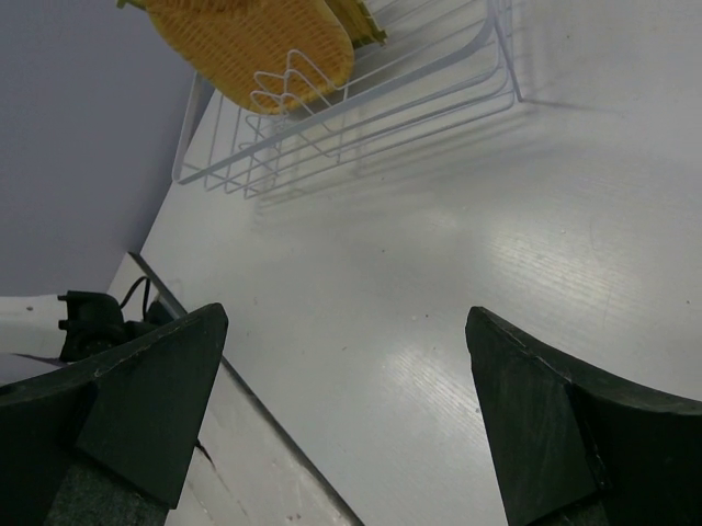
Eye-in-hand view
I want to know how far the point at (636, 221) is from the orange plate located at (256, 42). around 0.416m
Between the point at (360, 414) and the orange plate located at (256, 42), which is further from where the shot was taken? the orange plate located at (256, 42)
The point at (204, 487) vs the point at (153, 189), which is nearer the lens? the point at (204, 487)
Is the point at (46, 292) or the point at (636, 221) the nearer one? the point at (636, 221)
